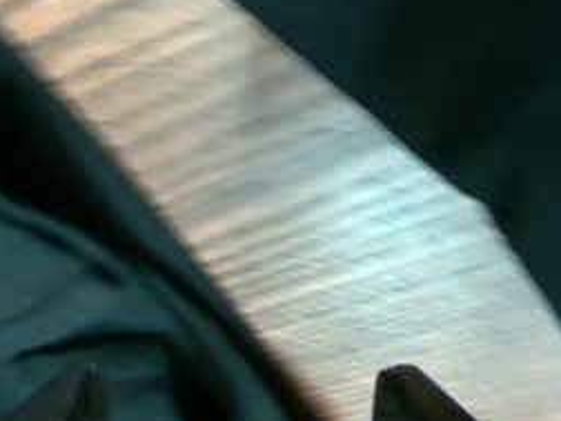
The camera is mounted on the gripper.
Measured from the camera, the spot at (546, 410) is 17.6 centimetres away.
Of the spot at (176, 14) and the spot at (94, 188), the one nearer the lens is the spot at (176, 14).
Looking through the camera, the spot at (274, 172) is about 14.5 centimetres away.
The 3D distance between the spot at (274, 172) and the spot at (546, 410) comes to 8.8 centimetres.
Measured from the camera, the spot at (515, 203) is 13.2 centimetres away.
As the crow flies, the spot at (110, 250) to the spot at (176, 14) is 6.1 centimetres.
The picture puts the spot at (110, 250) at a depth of 16.3 centimetres.
